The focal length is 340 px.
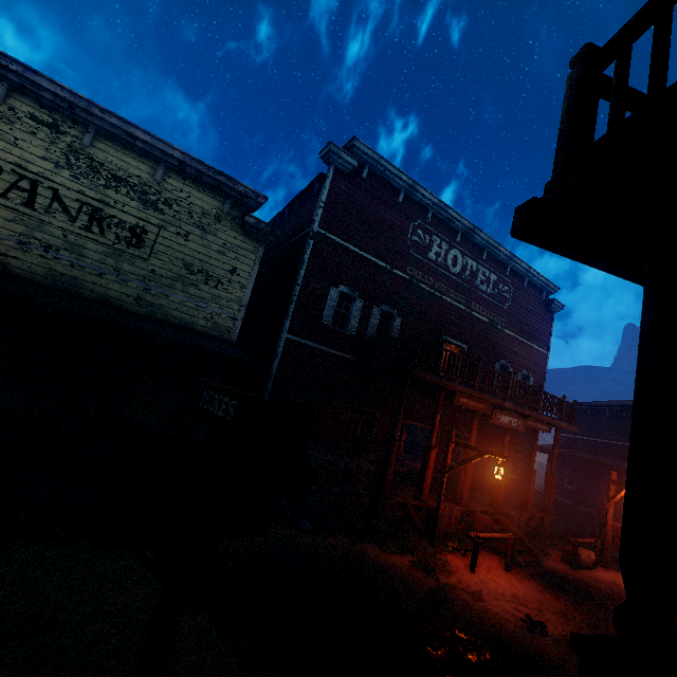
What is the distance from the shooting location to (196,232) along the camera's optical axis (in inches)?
390

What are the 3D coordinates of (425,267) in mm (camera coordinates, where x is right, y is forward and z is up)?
(3821, 14820, 3126)

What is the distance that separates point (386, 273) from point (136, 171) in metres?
8.87

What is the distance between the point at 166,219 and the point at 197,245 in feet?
3.35

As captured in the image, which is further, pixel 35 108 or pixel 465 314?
pixel 465 314

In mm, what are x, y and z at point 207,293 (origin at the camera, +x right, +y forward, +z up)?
(-3871, 10031, 1332)

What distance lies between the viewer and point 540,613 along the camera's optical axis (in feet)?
24.5

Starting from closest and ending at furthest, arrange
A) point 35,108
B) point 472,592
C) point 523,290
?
1. point 472,592
2. point 35,108
3. point 523,290

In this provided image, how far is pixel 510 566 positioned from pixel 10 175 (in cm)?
1613

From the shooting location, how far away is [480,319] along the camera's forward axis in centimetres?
1664

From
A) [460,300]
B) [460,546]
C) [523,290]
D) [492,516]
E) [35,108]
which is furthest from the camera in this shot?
[523,290]

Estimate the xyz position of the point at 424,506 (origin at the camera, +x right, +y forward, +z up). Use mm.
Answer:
(2650, 10406, -5154)

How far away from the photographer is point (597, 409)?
2169 centimetres

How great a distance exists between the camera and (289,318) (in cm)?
1142

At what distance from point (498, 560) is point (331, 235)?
1177 centimetres

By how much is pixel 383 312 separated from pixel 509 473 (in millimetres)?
11346

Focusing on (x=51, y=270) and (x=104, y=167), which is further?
(x=104, y=167)

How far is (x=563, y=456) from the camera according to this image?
67.9 feet

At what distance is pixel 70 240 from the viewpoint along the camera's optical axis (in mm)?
8391

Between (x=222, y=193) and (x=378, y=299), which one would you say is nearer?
(x=222, y=193)

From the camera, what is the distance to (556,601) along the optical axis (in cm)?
830

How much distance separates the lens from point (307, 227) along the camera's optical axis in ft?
41.1

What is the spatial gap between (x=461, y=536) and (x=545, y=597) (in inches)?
123
